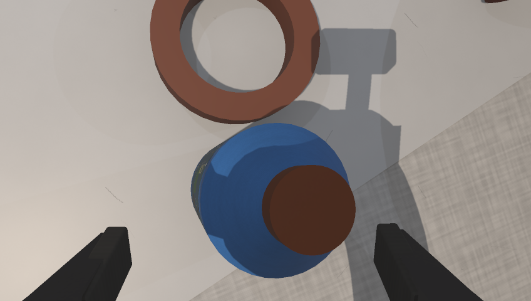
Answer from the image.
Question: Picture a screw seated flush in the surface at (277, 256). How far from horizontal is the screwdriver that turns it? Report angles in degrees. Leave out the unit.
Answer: 34

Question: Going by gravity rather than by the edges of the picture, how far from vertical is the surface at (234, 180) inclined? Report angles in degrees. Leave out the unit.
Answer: 33

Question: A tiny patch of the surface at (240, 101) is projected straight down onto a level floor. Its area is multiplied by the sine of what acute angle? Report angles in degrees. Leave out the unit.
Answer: 90

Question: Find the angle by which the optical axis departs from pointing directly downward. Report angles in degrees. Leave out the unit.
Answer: 12

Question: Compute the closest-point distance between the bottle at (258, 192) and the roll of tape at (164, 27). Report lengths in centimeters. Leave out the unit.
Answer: 1.1

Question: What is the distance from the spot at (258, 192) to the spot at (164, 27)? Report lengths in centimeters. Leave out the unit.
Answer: 15.8

